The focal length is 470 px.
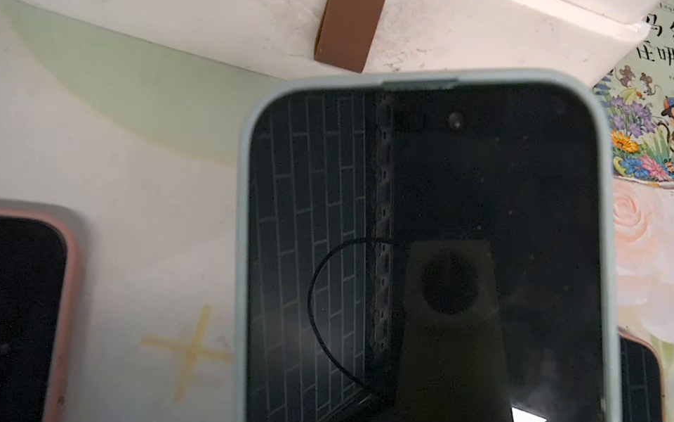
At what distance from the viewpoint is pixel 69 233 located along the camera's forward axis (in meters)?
0.174

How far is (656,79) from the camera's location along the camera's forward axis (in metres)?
0.311

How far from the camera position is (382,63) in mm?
214

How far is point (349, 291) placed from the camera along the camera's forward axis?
9.0cm

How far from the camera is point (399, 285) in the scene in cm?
8.8

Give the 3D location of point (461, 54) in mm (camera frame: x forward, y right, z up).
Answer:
(204, 55, 63)

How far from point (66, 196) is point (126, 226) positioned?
0.82 inches

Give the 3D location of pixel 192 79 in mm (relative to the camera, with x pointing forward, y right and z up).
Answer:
(215, -57, 50)

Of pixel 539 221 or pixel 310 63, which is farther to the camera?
pixel 310 63

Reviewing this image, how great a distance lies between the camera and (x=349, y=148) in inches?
3.64

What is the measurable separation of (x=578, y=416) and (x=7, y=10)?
231 mm

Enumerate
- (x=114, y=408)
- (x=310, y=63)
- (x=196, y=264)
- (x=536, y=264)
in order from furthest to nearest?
(x=310, y=63) → (x=196, y=264) → (x=114, y=408) → (x=536, y=264)

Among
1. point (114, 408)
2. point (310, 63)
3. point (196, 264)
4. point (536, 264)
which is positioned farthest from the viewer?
point (310, 63)

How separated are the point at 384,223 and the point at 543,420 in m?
0.045

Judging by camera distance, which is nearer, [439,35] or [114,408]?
[114,408]

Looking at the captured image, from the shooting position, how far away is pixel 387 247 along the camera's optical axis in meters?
0.089

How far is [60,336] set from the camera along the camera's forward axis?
162mm

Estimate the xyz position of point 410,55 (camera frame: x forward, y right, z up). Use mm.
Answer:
(208, 33, 63)

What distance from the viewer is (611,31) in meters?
0.189

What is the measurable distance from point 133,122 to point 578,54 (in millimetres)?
187

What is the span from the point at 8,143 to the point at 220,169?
6.7 cm

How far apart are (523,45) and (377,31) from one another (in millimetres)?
63

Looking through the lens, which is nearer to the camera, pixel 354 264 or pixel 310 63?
pixel 354 264
